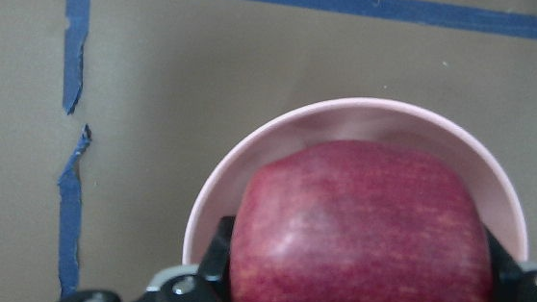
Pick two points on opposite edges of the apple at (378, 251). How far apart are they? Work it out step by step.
Real size ≈ 7.0 cm
Opposite edges: (231, 251), (488, 251)
Size in pixels = 488 − 231 = 257 px
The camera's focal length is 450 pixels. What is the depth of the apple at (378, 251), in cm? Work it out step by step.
Depth = focal length × real size / size in pixels = 450 × 7.0 / 257 = 12.3 cm
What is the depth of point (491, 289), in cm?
11.9
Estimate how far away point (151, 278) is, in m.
0.215
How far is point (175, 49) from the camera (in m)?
0.193
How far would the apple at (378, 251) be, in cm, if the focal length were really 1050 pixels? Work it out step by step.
Depth = focal length × real size / size in pixels = 1050 × 7.0 / 257 = 28.6 cm
